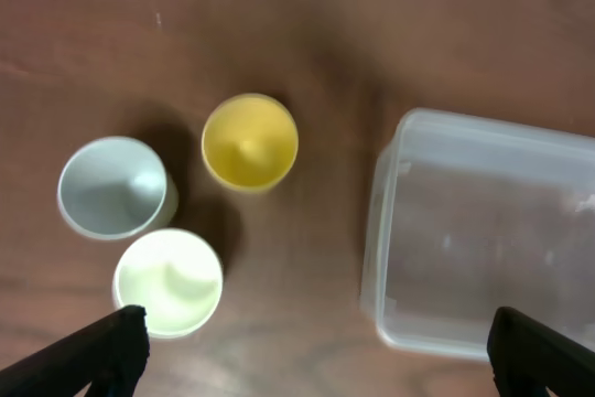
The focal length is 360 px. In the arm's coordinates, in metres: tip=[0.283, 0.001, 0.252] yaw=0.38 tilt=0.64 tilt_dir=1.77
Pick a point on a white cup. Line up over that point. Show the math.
White cup: pixel (118, 194)
Going straight down, the gripper lands at: (276, 277)
Gap right in the image ≈ -0.150 m
Gap up in the image ≈ 0.075 m
Image right, in the arm's axes = (cos(yaw), sin(yaw)) = (cos(0.38), sin(0.38)) = (0.929, 0.371)
Image up, in the arm's axes = (-sin(yaw), cos(yaw)) = (-0.371, 0.929)
Move = gap right · image right + gap up · image up = -0.150 · (0.929, 0.371) + 0.075 · (-0.371, 0.929) = (-0.167, 0.014) m
Goal = tip + move = (0.283, 0.001) + (-0.167, 0.014) = (0.116, 0.015) m
Distance to move = √((-0.167)² + 0.014²) = 0.168 m
Lined up before moving (within 0.02 m)? 0.168 ≥ 0.02, so no
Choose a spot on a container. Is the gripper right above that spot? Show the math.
Container: pixel (515, 222)
Going straight down, the gripper lands at: (276, 277)
Gap right in the image ≈ 0.258 m
Gap up in the image ≈ 0.060 m
Image right, in the arm's axes = (cos(yaw), sin(yaw)) = (cos(0.38), sin(0.38)) = (0.929, 0.371)
Image up, in the arm's axes = (-sin(yaw), cos(yaw)) = (-0.371, 0.929)
Move = gap right · image right + gap up · image up = 0.258 · (0.929, 0.371) + 0.060 · (-0.371, 0.929) = (0.217, 0.151) m
Goal = tip + move = (0.283, 0.001) + (0.217, 0.151) = (0.500, 0.152) m
Distance to move = √(0.217² + 0.151²) = 0.264 m
Lined up (within 0.02 m)? 0.264 ≥ 0.02, so no
